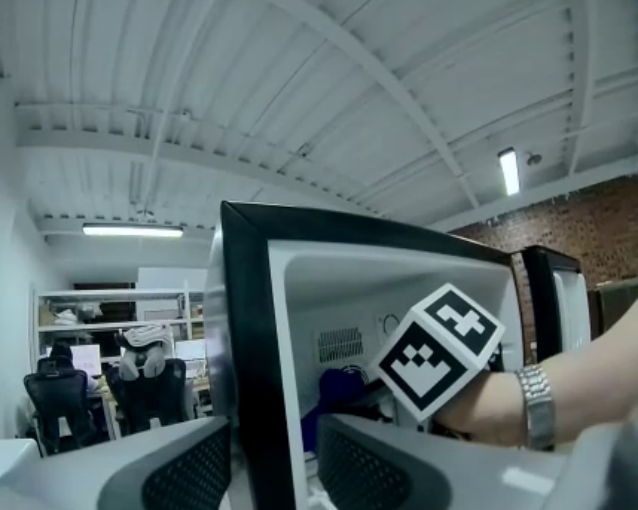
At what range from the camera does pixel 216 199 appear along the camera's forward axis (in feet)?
8.98

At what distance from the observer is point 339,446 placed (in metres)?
0.07

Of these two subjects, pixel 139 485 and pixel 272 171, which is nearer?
pixel 139 485

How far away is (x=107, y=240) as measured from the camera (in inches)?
98.67

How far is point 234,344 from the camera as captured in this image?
0.09 metres

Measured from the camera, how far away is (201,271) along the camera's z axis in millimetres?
3500

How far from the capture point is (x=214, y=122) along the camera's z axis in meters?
1.74

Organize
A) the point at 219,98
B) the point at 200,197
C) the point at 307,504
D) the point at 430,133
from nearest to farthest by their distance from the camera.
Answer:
the point at 307,504
the point at 219,98
the point at 430,133
the point at 200,197

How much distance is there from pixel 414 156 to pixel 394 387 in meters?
3.00

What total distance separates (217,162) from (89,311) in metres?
2.84

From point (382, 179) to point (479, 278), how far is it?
2.99m

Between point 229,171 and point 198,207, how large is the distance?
974mm

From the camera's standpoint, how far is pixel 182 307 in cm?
281.0

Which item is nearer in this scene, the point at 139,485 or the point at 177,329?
the point at 139,485

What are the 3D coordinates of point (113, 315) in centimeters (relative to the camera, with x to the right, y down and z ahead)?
(-308.3, 80.3, 243.2)

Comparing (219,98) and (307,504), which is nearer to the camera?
(307,504)

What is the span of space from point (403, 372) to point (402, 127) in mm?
2586

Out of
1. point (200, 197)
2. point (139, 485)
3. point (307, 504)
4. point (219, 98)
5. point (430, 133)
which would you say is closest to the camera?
point (139, 485)

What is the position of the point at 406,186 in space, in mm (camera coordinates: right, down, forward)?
(1240, -978, 3211)

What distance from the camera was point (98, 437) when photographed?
40.44 inches

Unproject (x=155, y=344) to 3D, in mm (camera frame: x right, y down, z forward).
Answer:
(-990, 519, 1058)

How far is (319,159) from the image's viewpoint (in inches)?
99.04

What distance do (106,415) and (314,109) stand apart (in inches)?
137.12
